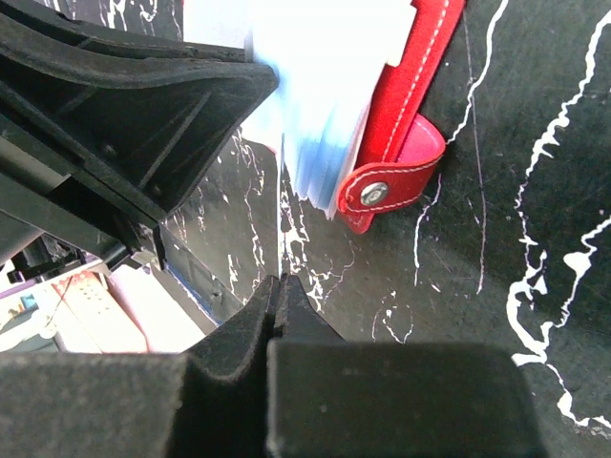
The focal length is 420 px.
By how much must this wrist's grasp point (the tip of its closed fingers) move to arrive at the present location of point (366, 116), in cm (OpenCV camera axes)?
(3.2, -6.1, 0.5)

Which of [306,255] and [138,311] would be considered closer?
[306,255]

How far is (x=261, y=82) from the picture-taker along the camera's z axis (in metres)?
0.173

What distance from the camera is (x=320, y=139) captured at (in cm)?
17.6

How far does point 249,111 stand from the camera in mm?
180

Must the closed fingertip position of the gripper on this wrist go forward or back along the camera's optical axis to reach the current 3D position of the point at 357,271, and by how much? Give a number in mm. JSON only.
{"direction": "forward", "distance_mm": 60}

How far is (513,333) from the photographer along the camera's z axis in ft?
0.498

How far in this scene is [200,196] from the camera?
0.324m

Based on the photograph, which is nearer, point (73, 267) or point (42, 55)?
point (42, 55)

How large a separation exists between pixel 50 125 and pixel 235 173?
15.2cm

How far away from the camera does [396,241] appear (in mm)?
180

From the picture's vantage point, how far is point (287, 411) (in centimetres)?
3.0

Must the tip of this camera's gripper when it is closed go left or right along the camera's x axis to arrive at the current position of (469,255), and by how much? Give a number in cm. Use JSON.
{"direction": "right", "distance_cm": 7.0}

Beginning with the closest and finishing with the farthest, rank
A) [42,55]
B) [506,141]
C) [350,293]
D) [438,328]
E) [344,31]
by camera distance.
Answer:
[42,55]
[506,141]
[344,31]
[438,328]
[350,293]

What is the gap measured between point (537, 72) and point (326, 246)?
0.130 m

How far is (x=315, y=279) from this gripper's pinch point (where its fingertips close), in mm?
95

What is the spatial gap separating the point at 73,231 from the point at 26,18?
0.218ft

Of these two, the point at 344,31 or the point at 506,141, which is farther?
the point at 344,31

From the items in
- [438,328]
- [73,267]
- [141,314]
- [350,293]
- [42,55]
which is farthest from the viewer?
[141,314]

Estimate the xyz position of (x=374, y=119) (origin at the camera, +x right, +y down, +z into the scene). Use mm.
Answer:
(26, -41, 155)

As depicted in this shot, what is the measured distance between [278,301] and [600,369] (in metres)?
0.107

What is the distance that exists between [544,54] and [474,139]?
0.102 feet

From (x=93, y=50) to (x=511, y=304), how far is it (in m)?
0.170

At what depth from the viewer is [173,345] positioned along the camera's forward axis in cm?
62.5

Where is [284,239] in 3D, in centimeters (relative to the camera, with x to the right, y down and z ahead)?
(-1.3, 0.6, 25.1)

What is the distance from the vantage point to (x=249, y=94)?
17.4 cm

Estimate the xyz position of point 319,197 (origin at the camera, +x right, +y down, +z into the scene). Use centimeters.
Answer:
(0.6, -1.4, 19.1)
